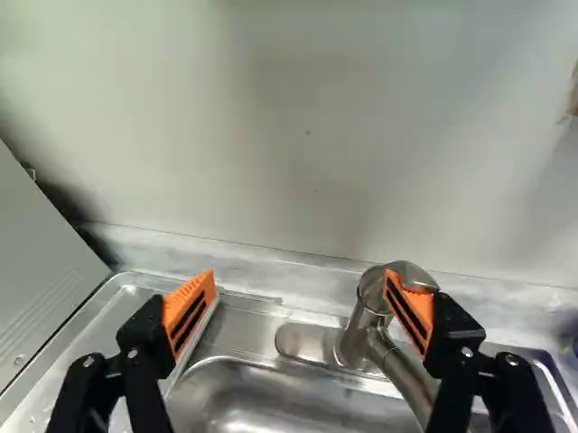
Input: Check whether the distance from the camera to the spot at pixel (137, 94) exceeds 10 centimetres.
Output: Yes
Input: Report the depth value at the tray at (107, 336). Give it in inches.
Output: The depth is 14.1 inches.
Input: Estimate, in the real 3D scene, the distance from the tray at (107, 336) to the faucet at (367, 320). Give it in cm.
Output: Close to 42.9 centimetres.
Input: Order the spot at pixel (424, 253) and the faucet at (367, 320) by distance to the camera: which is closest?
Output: The faucet at (367, 320).
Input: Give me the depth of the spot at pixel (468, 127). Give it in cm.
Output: Depth: 21.1 centimetres.
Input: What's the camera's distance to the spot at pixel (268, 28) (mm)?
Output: About 190 millimetres.
